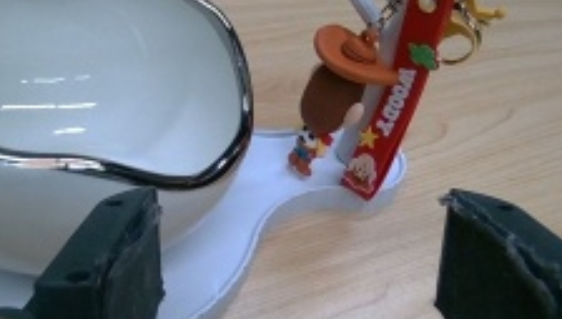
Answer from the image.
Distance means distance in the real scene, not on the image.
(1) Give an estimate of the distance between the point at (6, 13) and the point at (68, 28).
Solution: 2.5 centimeters
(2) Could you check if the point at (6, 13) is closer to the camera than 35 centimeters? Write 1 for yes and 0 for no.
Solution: 1
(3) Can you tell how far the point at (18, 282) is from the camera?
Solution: 19.8 centimeters
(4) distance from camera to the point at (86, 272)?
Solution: 6.9 centimeters
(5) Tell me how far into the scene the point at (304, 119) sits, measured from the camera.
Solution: 25.5 centimeters
